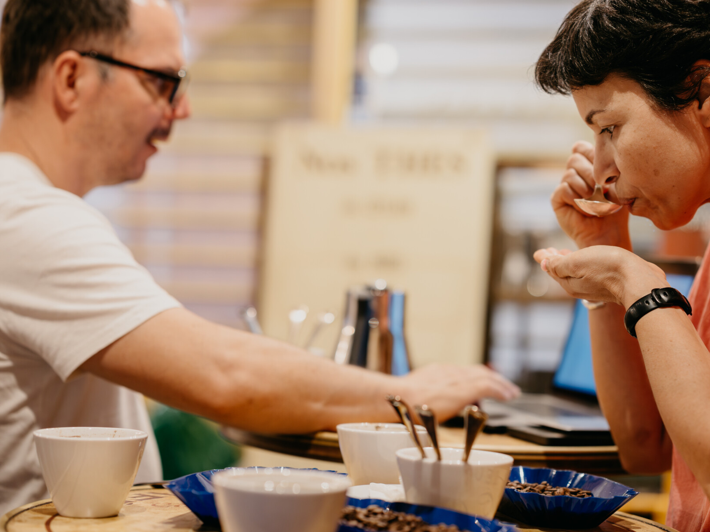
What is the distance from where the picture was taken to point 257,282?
3805 millimetres

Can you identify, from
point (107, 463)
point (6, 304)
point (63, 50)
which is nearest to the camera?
point (107, 463)

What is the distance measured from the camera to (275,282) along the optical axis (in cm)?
361

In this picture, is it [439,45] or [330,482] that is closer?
[330,482]

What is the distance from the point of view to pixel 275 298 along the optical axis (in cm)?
360

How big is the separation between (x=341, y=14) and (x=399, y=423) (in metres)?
2.65

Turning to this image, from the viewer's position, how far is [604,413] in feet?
4.76

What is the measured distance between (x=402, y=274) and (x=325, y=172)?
20.5 inches

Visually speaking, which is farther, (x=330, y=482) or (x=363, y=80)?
(x=363, y=80)

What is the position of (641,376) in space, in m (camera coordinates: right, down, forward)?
(0.46, 0.18, 1.42)

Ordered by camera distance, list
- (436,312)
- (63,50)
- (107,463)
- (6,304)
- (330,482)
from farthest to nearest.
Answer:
(436,312) → (63,50) → (6,304) → (107,463) → (330,482)

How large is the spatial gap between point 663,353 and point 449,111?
2.78 metres

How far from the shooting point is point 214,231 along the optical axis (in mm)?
3862

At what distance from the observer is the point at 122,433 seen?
3.76 feet

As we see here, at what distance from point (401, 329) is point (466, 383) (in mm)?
319

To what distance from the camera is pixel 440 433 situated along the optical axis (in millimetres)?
1684

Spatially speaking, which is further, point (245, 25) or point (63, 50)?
point (245, 25)

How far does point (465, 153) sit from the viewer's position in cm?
352

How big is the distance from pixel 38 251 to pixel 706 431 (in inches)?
39.1

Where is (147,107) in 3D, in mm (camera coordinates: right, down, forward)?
(-414, -319, 1853)

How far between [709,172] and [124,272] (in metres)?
0.86

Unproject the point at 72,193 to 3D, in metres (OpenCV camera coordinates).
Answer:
(-0.54, -0.14, 1.80)

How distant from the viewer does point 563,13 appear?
355 cm
